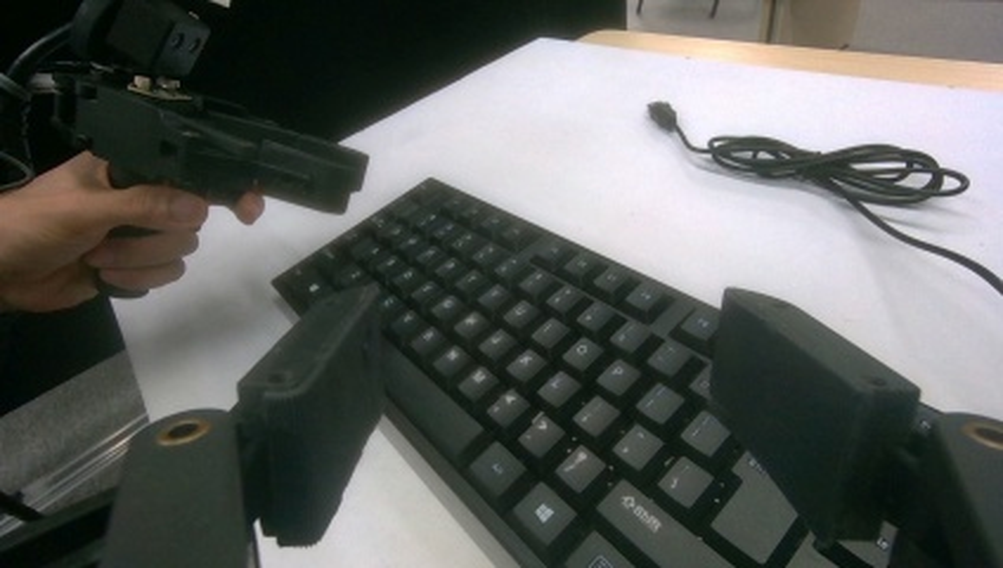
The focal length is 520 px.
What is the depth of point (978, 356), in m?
0.198
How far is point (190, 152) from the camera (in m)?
0.215
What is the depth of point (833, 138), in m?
0.326
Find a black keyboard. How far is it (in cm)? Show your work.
Position in the image: (552, 353)
Endpoints: (475, 515), (711, 306)
Size in the image = sqrt((711 - 475)^2 + (515 - 306)^2) = 315 px
True size: about 12.5 cm
Distance = focal length * true size / size in the image = 520 * 12.5 / 315 = 20.6 cm
